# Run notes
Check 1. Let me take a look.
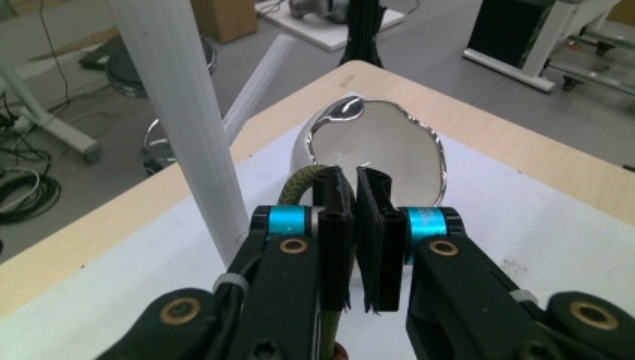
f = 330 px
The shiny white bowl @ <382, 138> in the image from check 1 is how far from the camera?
About 31.4 centimeters

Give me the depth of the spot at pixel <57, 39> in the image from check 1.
About 174.3 centimeters

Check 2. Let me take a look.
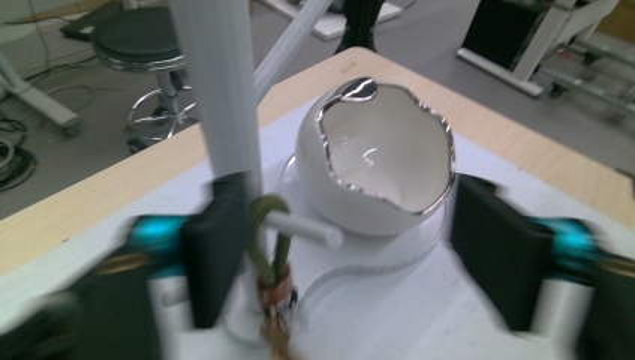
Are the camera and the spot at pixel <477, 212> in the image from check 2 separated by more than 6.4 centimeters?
Yes

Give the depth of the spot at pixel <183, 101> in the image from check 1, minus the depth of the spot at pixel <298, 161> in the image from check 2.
-15.8 centimeters

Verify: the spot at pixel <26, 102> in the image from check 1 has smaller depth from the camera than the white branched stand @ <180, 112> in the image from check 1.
No

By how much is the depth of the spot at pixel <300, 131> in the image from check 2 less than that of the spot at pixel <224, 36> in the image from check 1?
177.3 centimeters

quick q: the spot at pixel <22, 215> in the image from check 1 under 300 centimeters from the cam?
Yes

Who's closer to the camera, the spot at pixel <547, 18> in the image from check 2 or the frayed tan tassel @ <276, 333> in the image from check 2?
The frayed tan tassel @ <276, 333> in the image from check 2

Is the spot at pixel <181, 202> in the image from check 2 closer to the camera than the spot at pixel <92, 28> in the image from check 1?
Yes

